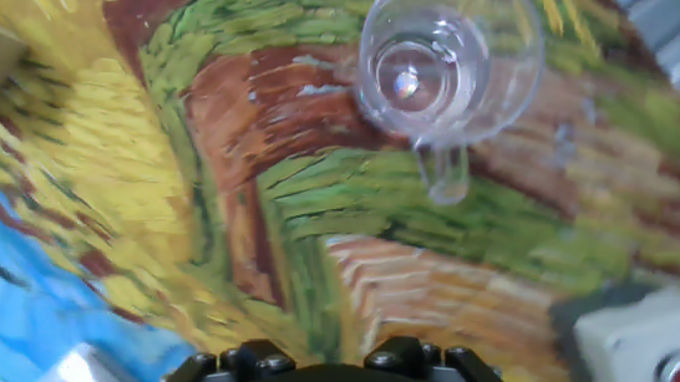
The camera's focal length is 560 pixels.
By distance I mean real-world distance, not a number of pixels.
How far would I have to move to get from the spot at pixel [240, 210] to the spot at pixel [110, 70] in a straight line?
Roughly 13 centimeters.

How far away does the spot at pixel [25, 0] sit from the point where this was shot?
Roughly 39 centimeters.

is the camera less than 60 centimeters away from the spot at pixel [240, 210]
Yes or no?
Yes.

